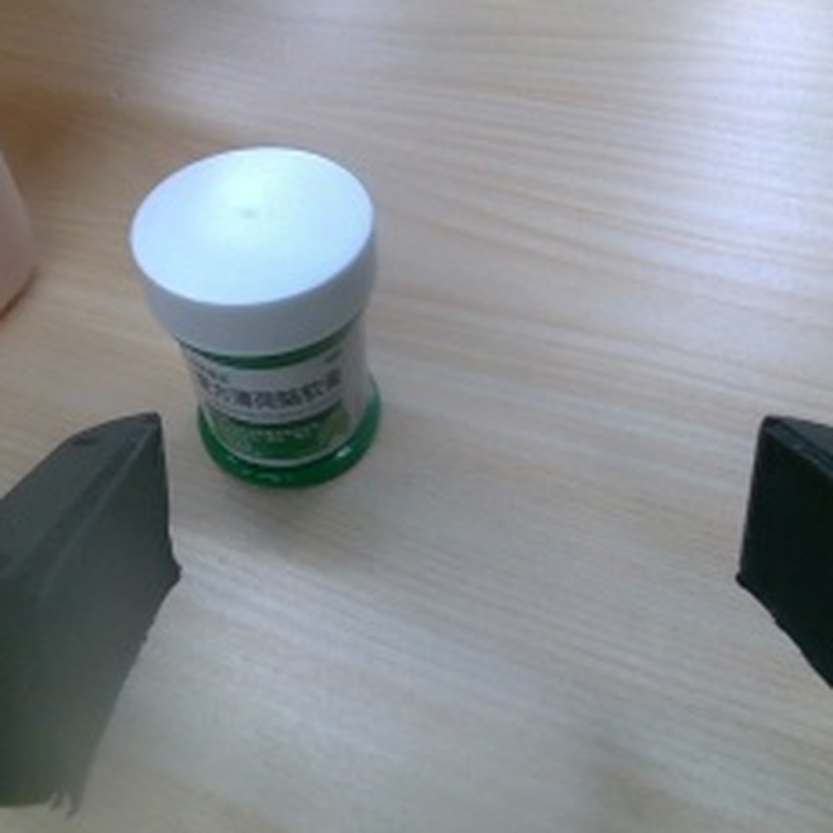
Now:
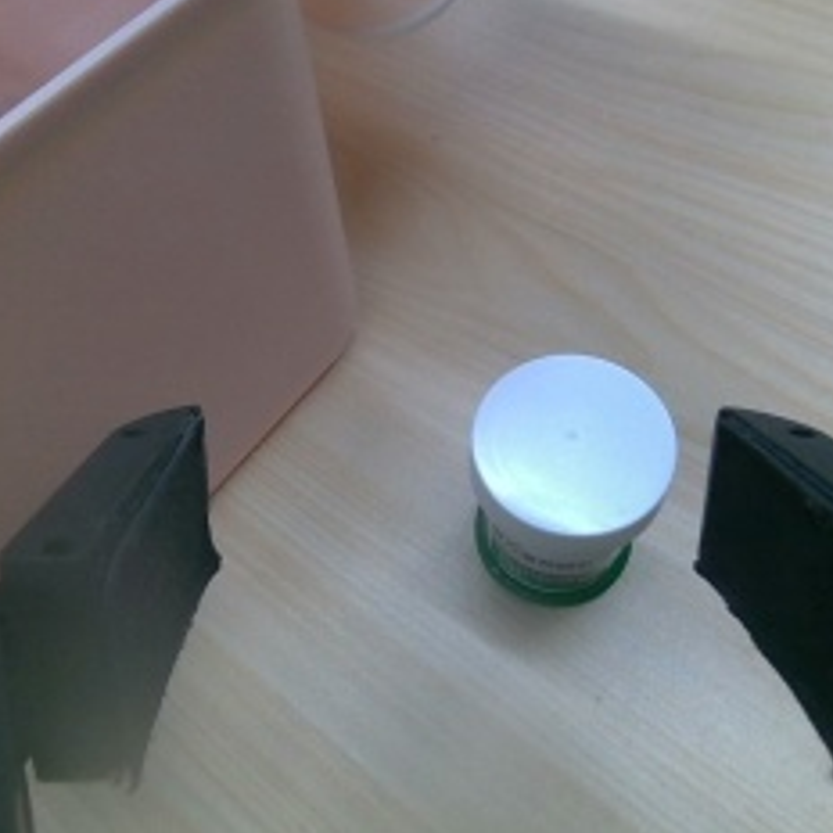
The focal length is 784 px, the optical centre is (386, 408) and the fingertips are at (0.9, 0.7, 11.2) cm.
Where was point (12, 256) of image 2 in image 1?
out of view
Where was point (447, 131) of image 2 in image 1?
[128, 85]
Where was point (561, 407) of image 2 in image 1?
[235, 194]
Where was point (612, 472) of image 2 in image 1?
[299, 238]
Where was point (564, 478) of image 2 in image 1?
[243, 255]
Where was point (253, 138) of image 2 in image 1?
out of view
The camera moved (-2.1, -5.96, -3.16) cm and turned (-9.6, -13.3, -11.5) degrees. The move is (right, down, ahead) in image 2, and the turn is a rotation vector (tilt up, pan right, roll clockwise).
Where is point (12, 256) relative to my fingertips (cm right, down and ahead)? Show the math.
Same point in image 1: out of view, so can't triangulate
Depth ≈ 11.8 cm
Right of the camera = (x - centre x) · depth / focal length = (12 - 386) · 11.8 / 784 = -5.6 cm
Down from the camera = (y - centre y) · depth / focal length = (256 - 408) · 11.8 / 784 = -2.3 cm
Offset = (right, down, depth) - fingertips = (-5.6, -2.3, 11.8) - (0.9, 0.7, 11.2) = (-6.5, -3.0, 0.6) cm
Between the fingers? no
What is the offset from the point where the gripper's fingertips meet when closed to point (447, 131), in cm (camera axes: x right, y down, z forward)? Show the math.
Same point in image 1: (128, 85)
Lens distortion: small
With the camera's turn undone = (128, 85) rotated by (9.6, 13.3, 11.5) degrees = (389, -95)
Shift in y = -95 - 131 = -226 px
Pixels from centre = -95 - 408 = -503 px
Depth = (focal length · move down - pixels from centre · move ahead) / shift = (784 · (-5.96) - (-503) · (-3.16)) / (-226) = (-4672.64 - 1589.48) / (-226) = -6262.12 / (-226) = 27.7 cm
Right of the camera = (x - centre x) · depth / focal length = (447 - 386) · 27.7 / 784 = 2.2 cm
Down from the camera = (y - centre y) · depth / focal length = (131 - 408) · 27.7 / 784 = -9.8 cm
Offset = (right, down, depth) - fingertips = (2.2, -9.8, 27.7) - (0.9, 0.7, 11.2) = (1.3, -10.5, 16.5) cm
Between the fingers? no
